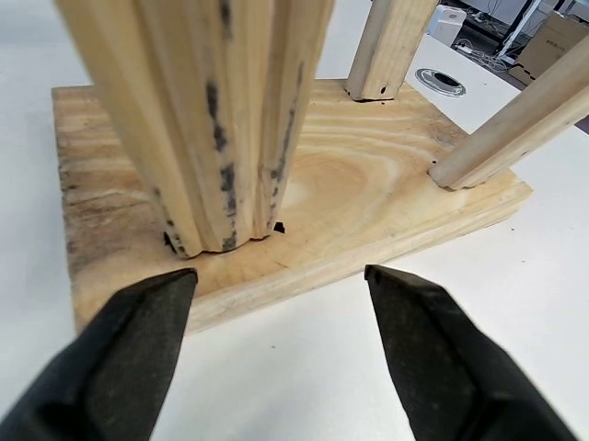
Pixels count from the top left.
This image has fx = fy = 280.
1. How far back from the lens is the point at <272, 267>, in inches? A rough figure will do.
5 inches.
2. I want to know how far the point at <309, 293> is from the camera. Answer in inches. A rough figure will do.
5 inches.
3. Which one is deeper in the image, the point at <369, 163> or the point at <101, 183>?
The point at <369, 163>.
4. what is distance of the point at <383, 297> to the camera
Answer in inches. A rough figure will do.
3 inches.
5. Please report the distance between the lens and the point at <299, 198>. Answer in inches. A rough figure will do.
6 inches.
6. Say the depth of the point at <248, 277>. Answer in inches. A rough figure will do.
5 inches.
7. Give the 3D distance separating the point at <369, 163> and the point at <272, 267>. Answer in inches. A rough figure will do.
4 inches.
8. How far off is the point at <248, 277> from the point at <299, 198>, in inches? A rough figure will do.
2 inches.
